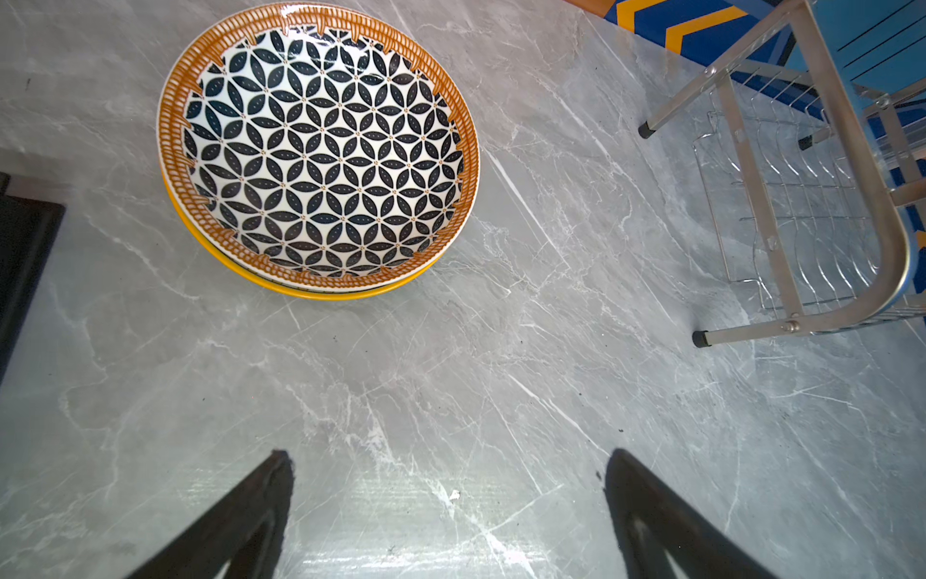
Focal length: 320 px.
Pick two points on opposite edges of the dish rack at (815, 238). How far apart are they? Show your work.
Real span ≈ 24.0 cm
Edges: (750, 31), (828, 332)
Apparent span = √((828 − 750)² + (332 − 31)²) = 311 px
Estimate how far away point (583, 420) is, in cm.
27.7
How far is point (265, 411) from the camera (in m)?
0.212
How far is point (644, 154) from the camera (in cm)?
37.7
